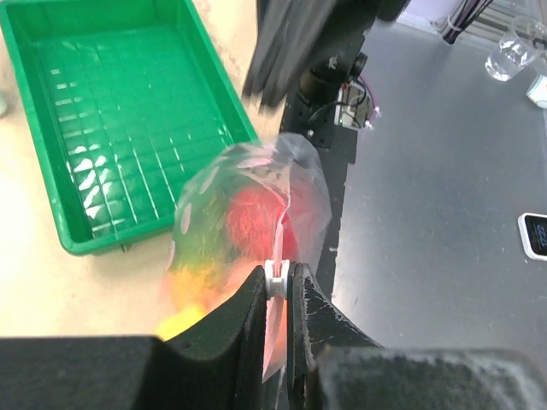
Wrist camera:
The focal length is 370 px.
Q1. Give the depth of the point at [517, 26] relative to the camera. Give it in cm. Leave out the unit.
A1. 70.9

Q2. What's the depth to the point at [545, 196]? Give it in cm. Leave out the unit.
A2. 60.5

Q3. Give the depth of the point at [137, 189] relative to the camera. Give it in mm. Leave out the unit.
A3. 490

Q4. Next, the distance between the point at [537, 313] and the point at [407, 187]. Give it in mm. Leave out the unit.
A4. 268

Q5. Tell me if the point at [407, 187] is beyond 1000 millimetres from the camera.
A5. Nope

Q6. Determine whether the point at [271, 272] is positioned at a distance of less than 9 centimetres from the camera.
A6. Nope

